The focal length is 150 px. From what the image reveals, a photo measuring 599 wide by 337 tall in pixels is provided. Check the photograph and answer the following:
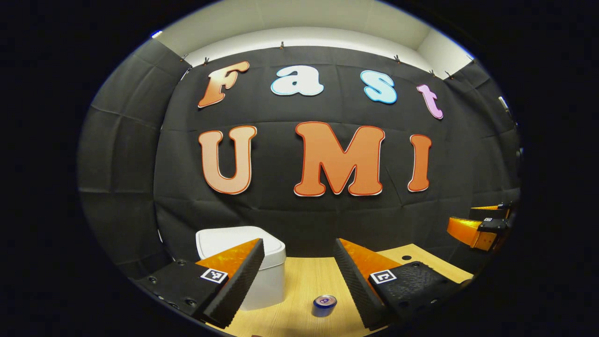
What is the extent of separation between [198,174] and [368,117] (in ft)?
2.831

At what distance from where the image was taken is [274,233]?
0.578m

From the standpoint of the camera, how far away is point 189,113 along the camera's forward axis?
0.641 metres

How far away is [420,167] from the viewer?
0.531 m

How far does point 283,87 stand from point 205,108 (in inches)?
17.92

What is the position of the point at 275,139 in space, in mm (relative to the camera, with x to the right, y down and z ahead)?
(-96, -141, 581)

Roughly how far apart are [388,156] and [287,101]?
513 mm

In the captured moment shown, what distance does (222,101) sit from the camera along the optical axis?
635mm

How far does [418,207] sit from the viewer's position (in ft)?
1.775

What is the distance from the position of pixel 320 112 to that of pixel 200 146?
0.618 metres

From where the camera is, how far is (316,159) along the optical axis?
0.561 m

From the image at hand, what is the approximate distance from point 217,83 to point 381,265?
1.044 m

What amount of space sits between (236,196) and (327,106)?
592 millimetres

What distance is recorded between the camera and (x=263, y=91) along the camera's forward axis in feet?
2.019

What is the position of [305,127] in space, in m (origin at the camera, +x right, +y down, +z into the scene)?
(0.026, -0.193, 0.564)

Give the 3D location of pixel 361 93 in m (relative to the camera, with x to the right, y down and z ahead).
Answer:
(0.293, -0.408, 0.563)

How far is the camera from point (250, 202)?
0.592 meters

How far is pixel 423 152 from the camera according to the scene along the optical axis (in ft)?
1.733

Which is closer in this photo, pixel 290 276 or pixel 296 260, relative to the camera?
pixel 290 276

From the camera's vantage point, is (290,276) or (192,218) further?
(192,218)
